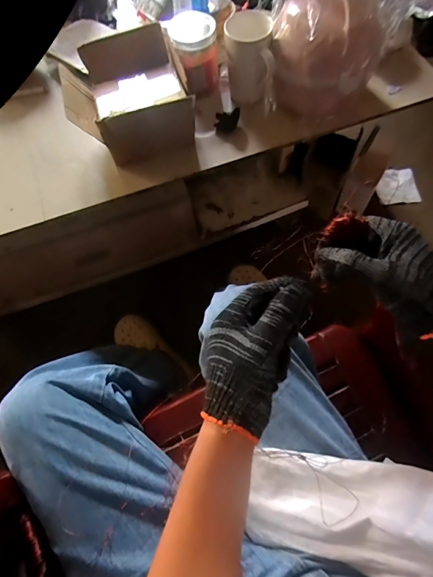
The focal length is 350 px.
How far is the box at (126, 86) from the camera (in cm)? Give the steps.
Endpoints: (104, 36), (149, 159)
Actual size ≈ 22.5 cm
Size in pixels = √((149 - 104)² + (159 - 36)²) = 131 px
Distance from the camera = focal length × actual size / size in pixels = 350 × 22.5 / 131 = 60.1 cm
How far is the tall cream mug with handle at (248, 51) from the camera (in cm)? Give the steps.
Endpoints: (249, 9), (248, 104)
Actual size ≈ 16.9 cm
Size in pixels = √((249 - 248)² + (104 - 9)²) = 95 px
Distance from the camera = focal length × actual size / size in pixels = 350 × 16.9 / 95 = 62.3 cm
